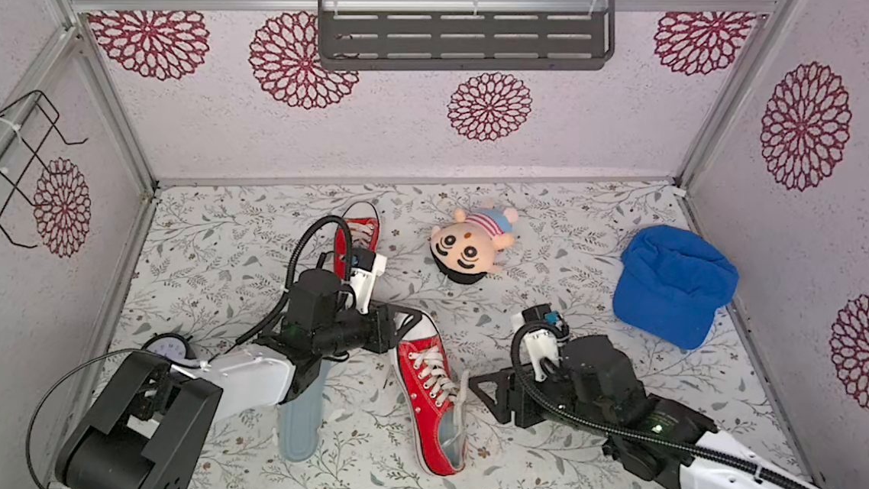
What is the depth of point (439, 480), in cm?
83.9
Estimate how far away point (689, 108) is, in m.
1.15
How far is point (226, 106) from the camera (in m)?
1.13
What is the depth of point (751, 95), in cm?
107.5
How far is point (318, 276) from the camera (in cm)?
74.5
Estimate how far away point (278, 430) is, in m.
0.89
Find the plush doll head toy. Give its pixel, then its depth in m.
(464, 250), 1.017 m
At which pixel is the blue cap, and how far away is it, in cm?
(671, 286), 102.3 cm
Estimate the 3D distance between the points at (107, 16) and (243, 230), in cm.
44.8
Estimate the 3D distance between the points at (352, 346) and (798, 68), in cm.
86.6
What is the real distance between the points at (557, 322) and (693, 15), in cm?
65.7
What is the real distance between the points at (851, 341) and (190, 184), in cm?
122.8
